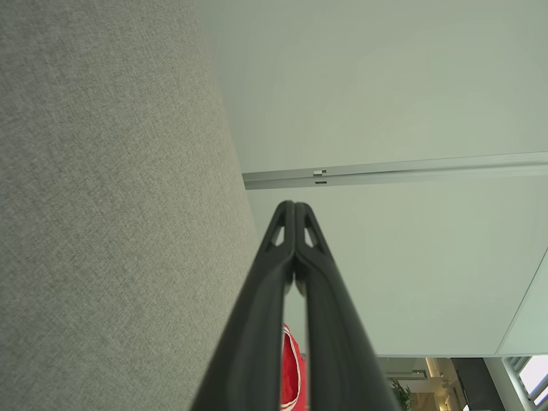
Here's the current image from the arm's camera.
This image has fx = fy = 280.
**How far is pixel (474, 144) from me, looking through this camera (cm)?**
66.8 centimeters

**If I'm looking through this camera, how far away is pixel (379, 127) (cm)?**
66.8 centimeters

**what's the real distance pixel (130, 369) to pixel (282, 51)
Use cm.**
60.9 centimeters

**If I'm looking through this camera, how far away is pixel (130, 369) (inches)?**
7.1 inches

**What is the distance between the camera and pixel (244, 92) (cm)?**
65.5 centimeters

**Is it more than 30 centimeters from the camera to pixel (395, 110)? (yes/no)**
yes

